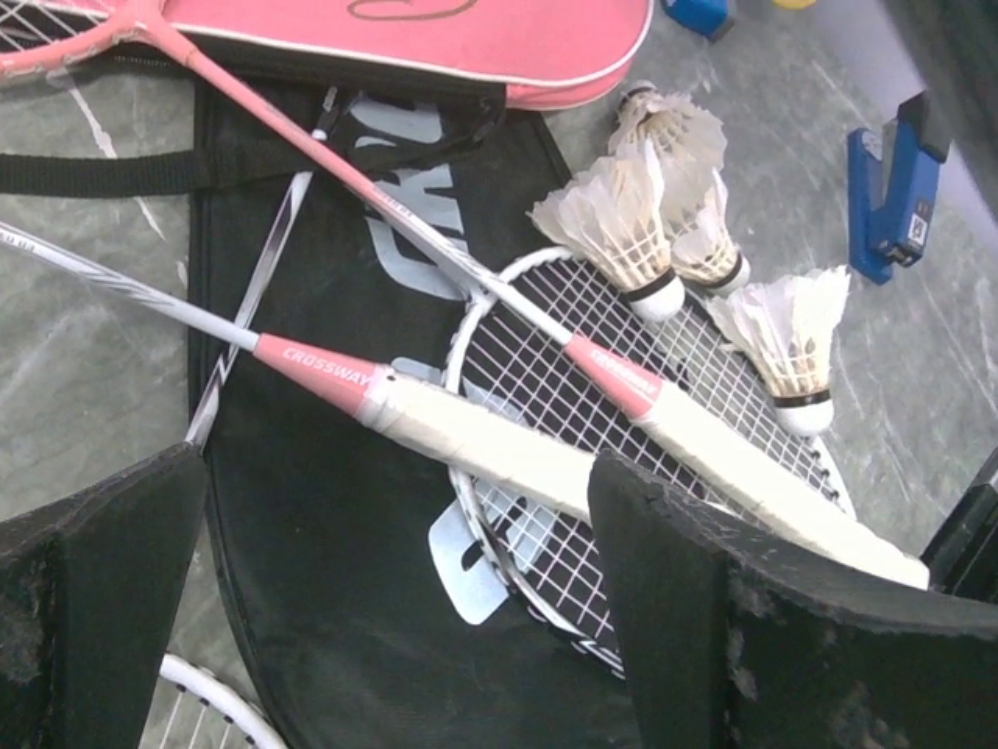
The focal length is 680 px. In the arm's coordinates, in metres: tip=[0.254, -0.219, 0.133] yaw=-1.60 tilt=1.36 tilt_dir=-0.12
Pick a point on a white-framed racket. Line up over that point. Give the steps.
White-framed racket: at (512, 373)
Going straight down, the gripper lands at: (283, 547)
Gap right in the image ≈ 0.095 m
Gap up in the image ≈ 0.086 m
Image right, in the arm's axes = (cos(yaw), sin(yaw)) = (cos(-1.60), sin(-1.60)) = (-0.029, -1.000)
Image up, in the arm's axes = (-sin(yaw), cos(yaw)) = (1.000, -0.029)
Move = gap right × image right + gap up × image up = 0.095 × (-0.029, -1.000) + 0.086 × (1.000, -0.029) = (0.083, -0.097) m
Target = tip + move = (0.254, -0.219) + (0.083, -0.097) = (0.337, -0.316) m
Distance to move = √(0.083² + (-0.097)²) = 0.128 m
Already lined up (within 0.02 m)? 0.128 ≥ 0.02, so no
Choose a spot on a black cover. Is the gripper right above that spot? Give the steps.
Black cover: at (379, 674)
Going straight down, the gripper lands at: (283, 547)
Gap right in the image ≈ 0.037 m
Gap up in the image ≈ -0.040 m
Image right, in the arm's axes = (cos(yaw), sin(yaw)) = (cos(-1.60), sin(-1.60)) = (-0.029, -1.000)
Image up, in the arm's axes = (-sin(yaw), cos(yaw)) = (1.000, -0.029)
Move = gap right × image right + gap up × image up = 0.037 × (-0.029, -1.000) + (-0.040) × (1.000, -0.029) = (-0.041, -0.036) m
Target = tip + move = (0.254, -0.219) + (-0.041, -0.036) = (0.213, -0.255) m
Distance to move = √((-0.041)² + (-0.036)²) = 0.055 m
Lined up (within 0.02 m)? 0.055 ≥ 0.02, so no
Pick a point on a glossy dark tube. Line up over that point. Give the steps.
Glossy dark tube: at (994, 47)
Going straight down, the gripper lands at: (283, 547)
Gap right in the image ≈ 0.196 m
Gap up in the image ≈ 0.160 m
Image right, in the arm's axes = (cos(yaw), sin(yaw)) = (cos(-1.60), sin(-1.60)) = (-0.029, -1.000)
Image up, in the arm's axes = (-sin(yaw), cos(yaw)) = (1.000, -0.029)
Move = gap right × image right + gap up × image up = 0.196 × (-0.029, -1.000) + 0.160 × (1.000, -0.029) = (0.154, -0.201) m
Target = tip + move = (0.254, -0.219) + (0.154, -0.201) = (0.408, -0.420) m
Distance to move = √(0.154² + (-0.201)²) = 0.253 m
Already lined up (within 0.02 m)? 0.253 ≥ 0.02, so no
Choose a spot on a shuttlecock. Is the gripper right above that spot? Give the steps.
Shuttlecock: at (778, 319)
Going straight down, the gripper lands at: (283, 547)
Gap right in the image ≈ 0.226 m
Gap up in the image ≈ 0.126 m
Image right, in the arm's axes = (cos(yaw), sin(yaw)) = (cos(-1.60), sin(-1.60)) = (-0.029, -1.000)
Image up, in the arm's axes = (-sin(yaw), cos(yaw)) = (1.000, -0.029)
Move = gap right × image right + gap up × image up = 0.226 × (-0.029, -1.000) + 0.126 × (1.000, -0.029) = (0.119, -0.230) m
Target = tip + move = (0.254, -0.219) + (0.119, -0.230) = (0.373, -0.449) m
Distance to move = √(0.119² + (-0.230)²) = 0.259 m
Lined up (within 0.02 m)? 0.259 ≥ 0.02, so no
